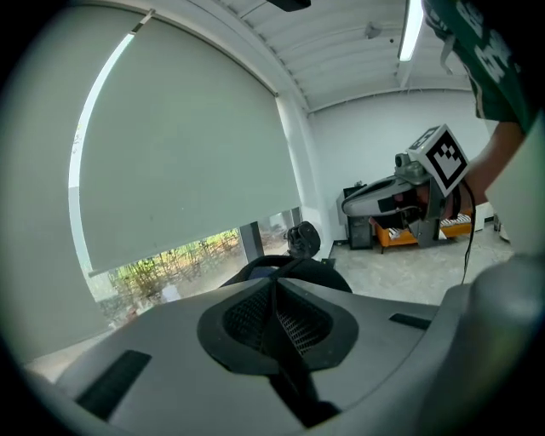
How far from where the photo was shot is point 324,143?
2638mm

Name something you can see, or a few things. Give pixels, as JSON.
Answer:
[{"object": "black backpack strap", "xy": [295, 366]}]

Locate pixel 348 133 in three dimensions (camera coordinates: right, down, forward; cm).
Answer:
(162.0, -178.4, 234.3)

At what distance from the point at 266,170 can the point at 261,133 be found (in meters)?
0.43

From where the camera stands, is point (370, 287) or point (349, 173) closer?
point (370, 287)

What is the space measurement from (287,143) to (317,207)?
3.456 ft

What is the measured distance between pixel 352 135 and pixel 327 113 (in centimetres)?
80.0

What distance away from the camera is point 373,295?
1.15 m

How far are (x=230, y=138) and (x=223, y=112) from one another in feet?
0.74

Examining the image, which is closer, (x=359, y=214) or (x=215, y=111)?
(x=359, y=214)

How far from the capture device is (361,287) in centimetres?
132.8

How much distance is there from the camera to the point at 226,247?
868mm

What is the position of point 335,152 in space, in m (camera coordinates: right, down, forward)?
(1.351, -1.382, 2.556)

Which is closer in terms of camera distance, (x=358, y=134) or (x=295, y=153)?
(x=295, y=153)

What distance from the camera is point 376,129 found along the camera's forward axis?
203.8 cm

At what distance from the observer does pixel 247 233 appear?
36.82 inches

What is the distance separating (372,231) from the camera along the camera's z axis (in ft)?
6.81

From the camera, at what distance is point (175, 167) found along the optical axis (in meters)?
0.51
